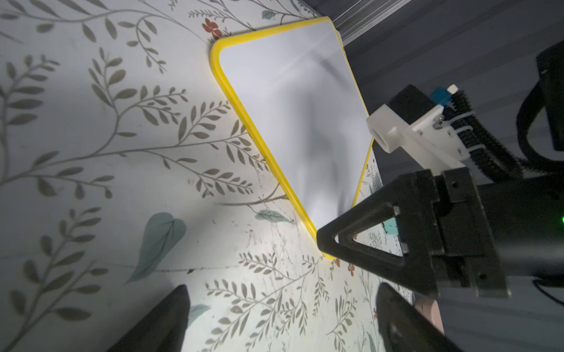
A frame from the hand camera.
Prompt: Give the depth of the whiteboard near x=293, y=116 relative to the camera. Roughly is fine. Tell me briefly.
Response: Measured from the camera, the whiteboard near x=293, y=116 is 21 cm away.

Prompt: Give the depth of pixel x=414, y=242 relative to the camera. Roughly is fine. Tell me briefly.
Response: Measured from the camera, pixel x=414, y=242 is 11 cm away.

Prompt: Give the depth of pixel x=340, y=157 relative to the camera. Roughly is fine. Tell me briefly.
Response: Measured from the camera, pixel x=340, y=157 is 27 cm away.

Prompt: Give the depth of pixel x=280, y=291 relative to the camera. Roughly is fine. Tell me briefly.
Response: Measured from the camera, pixel x=280, y=291 is 15 cm away.

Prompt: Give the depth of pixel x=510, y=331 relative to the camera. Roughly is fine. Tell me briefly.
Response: Measured from the camera, pixel x=510, y=331 is 36 cm away.

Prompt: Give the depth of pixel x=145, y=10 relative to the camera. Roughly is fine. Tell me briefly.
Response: Measured from the camera, pixel x=145, y=10 is 12 cm away.

